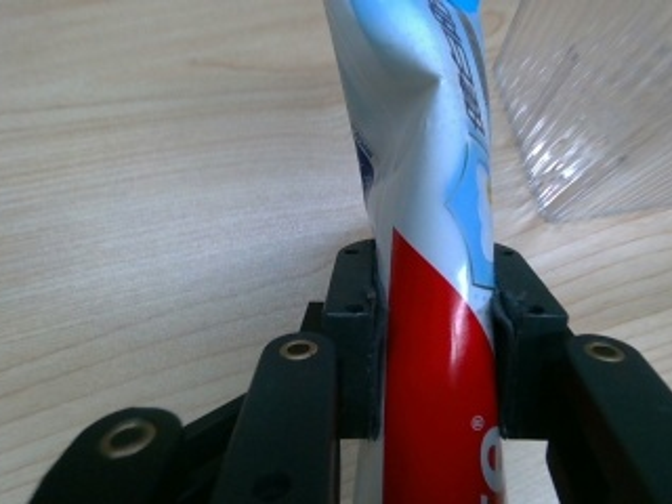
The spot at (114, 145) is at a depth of 18 cm.
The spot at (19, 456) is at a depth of 14 cm.
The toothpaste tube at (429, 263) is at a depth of 8 cm.
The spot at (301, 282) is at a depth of 16 cm.
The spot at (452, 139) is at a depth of 8 cm.
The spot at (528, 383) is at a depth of 8 cm.
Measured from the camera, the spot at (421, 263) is 8 cm away.
